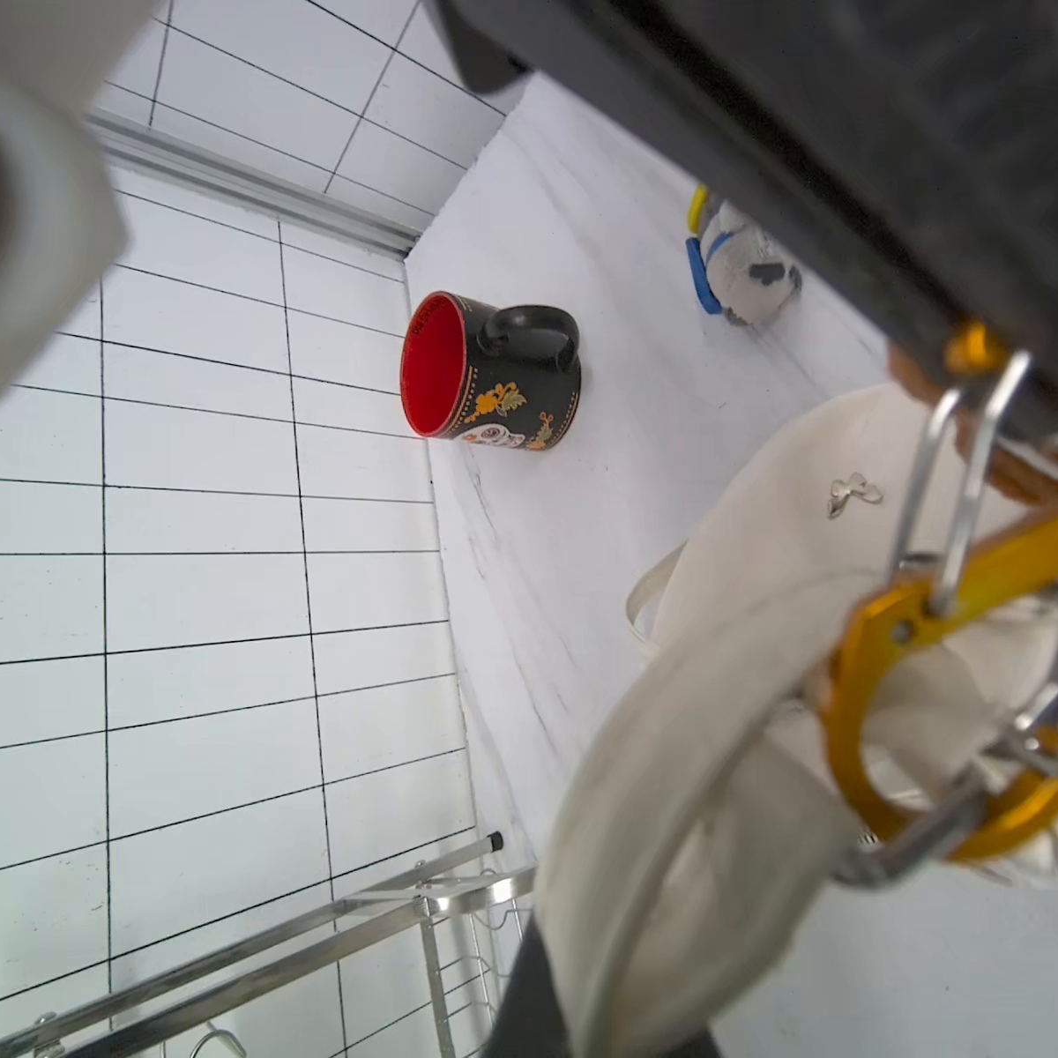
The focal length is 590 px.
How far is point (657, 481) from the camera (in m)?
0.409
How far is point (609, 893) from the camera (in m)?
0.075
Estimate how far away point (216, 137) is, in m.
0.583
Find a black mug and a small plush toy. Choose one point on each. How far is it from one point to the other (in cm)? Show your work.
Black mug: pixel (490, 365), depth ~ 41.4 cm
Small plush toy: pixel (732, 292), depth ~ 34.5 cm
Offset in the image plane ~ 15.2 cm
Depth offset = 41.4 - 34.5 = 6.9 cm
Total distance = sqrt(offset in the image plane**2 + depth offset**2) = sqrt(15.2**2 + 6.9**2) = 16.7 cm
